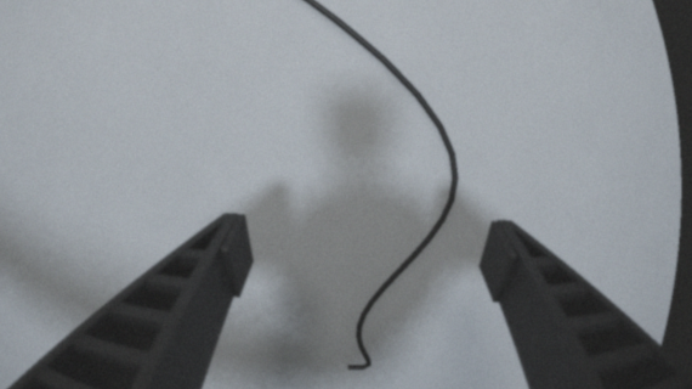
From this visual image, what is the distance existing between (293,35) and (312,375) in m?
0.193

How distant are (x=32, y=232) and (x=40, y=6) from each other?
5.84 inches

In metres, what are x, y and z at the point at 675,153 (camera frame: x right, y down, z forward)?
(0.235, -0.030, 0.158)

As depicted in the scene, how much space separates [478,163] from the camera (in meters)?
0.157

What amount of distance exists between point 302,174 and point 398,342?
0.375ft

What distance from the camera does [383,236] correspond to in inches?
6.56

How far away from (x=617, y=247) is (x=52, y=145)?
36.6 cm

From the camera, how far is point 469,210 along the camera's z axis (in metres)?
0.164

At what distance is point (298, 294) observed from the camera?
17.5 cm

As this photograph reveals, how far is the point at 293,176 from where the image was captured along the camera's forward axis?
6.18 inches

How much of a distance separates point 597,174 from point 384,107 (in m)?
0.135

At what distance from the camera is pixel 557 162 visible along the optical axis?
158 mm

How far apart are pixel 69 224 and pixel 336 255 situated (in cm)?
16.8

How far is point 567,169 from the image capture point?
15.9 cm

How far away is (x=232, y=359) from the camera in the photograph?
189 mm

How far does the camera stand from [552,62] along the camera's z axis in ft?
0.469

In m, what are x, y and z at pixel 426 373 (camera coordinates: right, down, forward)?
(0.053, 0.118, 0.196)

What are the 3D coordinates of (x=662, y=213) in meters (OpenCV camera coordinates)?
(0.232, 0.013, 0.171)
